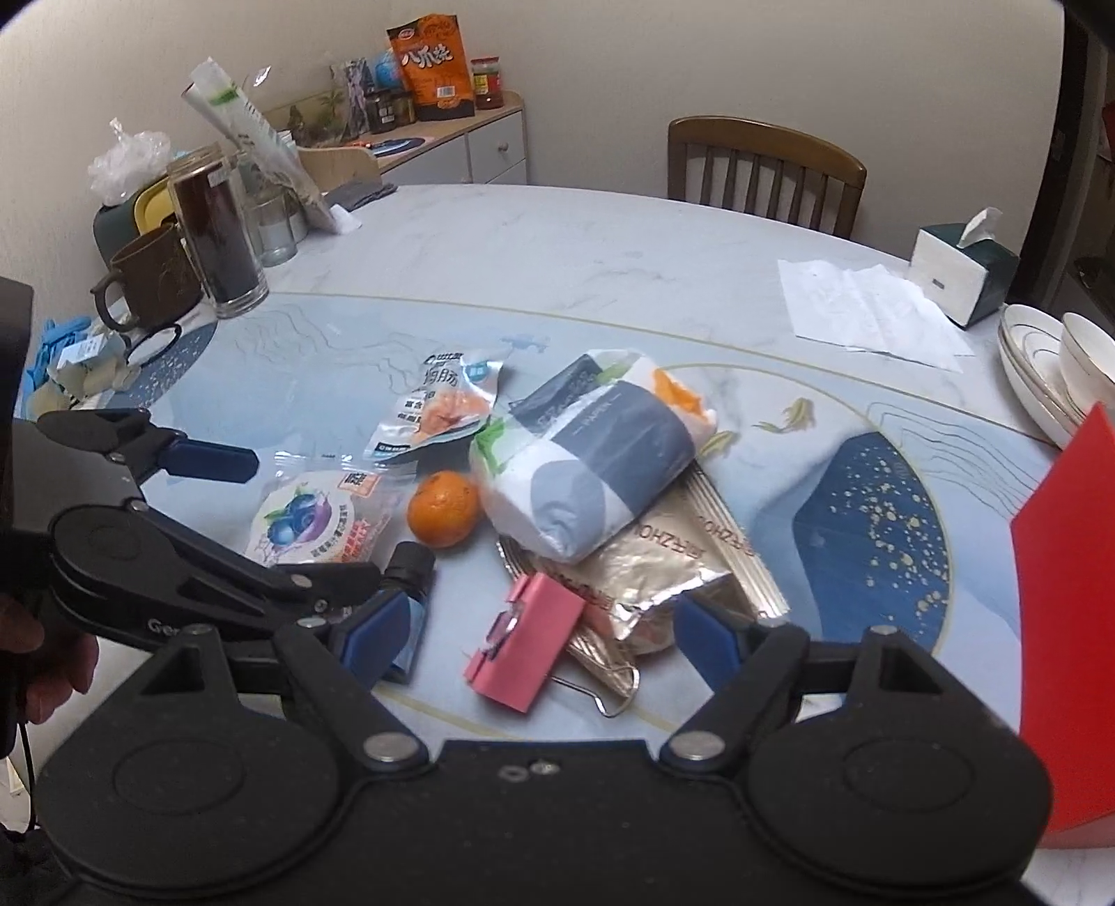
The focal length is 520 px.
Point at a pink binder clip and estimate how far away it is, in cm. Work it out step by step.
Pixel: (523, 645)
Endpoints: (493, 623), (557, 660)
Apparent span = √((557 - 493)² + (660 - 623)²) = 74 px
True span ≈ 2.8 cm
Depth = focal length · true span / apparent span = 520 · 2.8 / 74 = 19.7 cm
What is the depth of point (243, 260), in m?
0.414
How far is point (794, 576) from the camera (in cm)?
22.6
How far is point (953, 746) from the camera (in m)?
0.043
